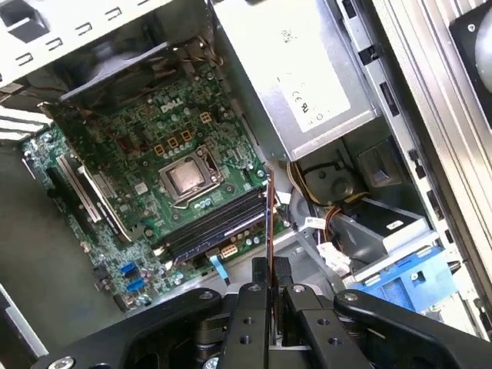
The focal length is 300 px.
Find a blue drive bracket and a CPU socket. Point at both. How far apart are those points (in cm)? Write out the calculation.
Blue drive bracket: at (416, 284), depth ≈ 24.7 cm
CPU socket: at (194, 174), depth ≈ 37.0 cm
Difference across the image ≈ 22.4 cm
Depth difference = 37.0 - 24.7 = 12.3 cm
Straight-line distance = √(difference across the image² + depth difference²) = √(22.4² + 12.3²) = 25.6 cm
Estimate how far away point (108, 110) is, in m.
0.298
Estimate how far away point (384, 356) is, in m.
0.096
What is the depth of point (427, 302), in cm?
24.7
